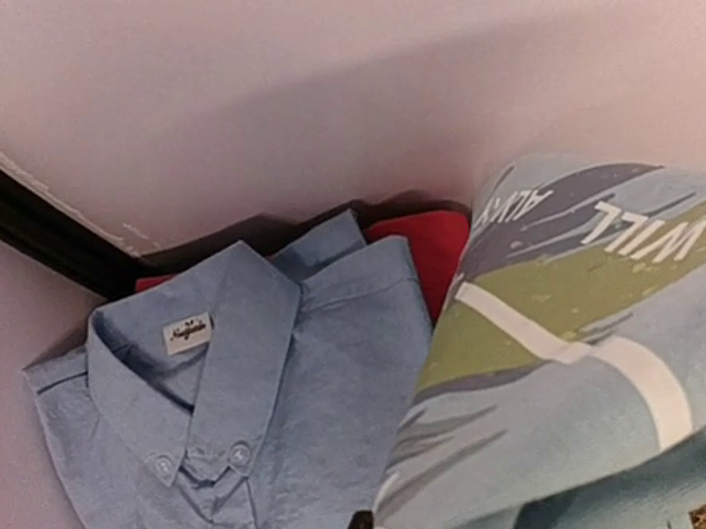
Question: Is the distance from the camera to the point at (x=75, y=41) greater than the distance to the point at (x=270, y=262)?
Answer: No.

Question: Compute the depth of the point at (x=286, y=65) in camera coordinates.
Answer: 24.0cm.

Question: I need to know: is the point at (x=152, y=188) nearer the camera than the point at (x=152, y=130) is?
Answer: No.

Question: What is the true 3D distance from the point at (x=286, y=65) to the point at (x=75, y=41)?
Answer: 10.3cm.

